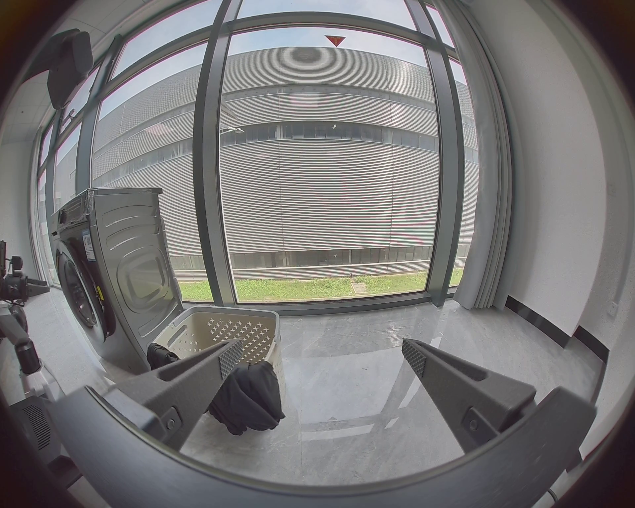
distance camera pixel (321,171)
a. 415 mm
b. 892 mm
b. 892 mm
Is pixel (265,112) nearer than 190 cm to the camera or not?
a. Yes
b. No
a. Yes
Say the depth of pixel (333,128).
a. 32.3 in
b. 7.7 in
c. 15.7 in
a. 32.3 in
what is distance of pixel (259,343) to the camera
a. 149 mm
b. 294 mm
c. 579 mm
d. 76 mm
c. 579 mm
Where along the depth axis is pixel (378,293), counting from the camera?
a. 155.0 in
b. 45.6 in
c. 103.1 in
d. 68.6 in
b. 45.6 in
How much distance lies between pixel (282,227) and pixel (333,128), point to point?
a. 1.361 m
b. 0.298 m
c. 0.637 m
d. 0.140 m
c. 0.637 m
